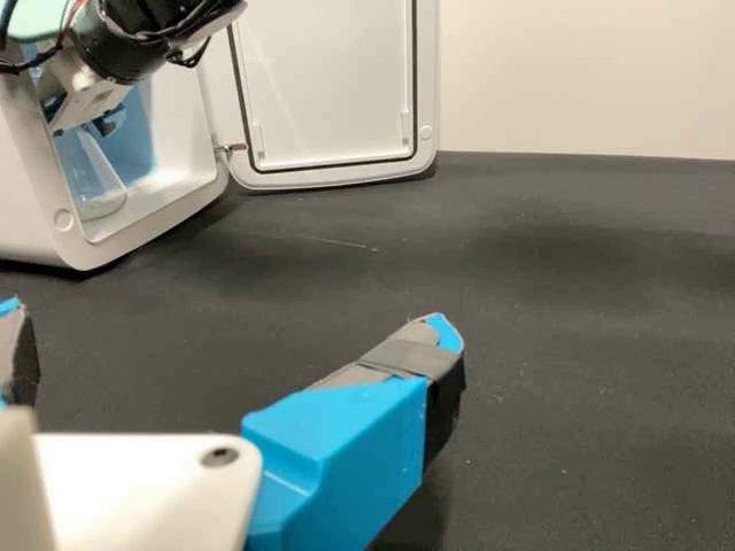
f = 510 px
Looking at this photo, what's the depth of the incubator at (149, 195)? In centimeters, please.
58.3 centimeters
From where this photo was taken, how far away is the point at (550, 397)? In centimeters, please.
29.6 centimeters
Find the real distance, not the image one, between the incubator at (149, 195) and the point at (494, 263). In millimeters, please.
388 millimeters
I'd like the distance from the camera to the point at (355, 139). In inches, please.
25.4 inches
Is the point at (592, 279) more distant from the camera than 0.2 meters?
yes
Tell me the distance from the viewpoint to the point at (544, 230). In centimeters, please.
50.7 centimeters
